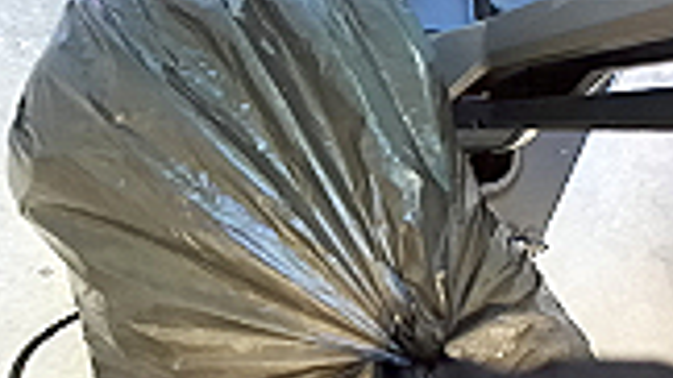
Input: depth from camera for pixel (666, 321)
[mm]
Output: 1311 mm
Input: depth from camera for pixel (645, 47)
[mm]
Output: 195 mm
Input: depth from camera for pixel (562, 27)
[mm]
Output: 208 mm
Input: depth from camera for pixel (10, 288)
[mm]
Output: 608 mm
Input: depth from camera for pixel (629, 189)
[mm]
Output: 1154 mm
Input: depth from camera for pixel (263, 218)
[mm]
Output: 125 mm
